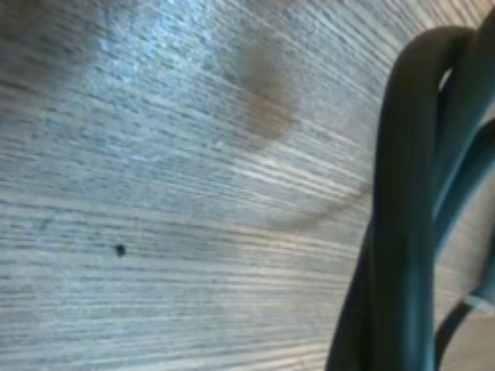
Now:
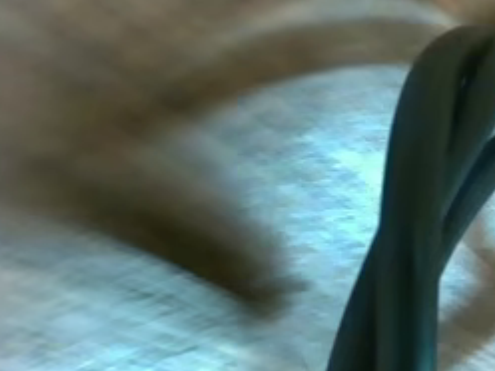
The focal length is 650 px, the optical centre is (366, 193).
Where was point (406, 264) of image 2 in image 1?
on the gripper
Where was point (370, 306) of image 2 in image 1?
on the gripper
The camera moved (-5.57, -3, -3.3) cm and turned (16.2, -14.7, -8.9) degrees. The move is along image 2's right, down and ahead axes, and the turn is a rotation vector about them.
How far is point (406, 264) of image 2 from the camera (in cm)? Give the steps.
Match in image 1: it moves with the camera, so can't triangulate
Depth by eye ≈ 6.9 cm
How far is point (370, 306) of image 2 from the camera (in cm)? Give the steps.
Match in image 1: it moves with the camera, so can't triangulate
Depth by eye ≈ 7.1 cm
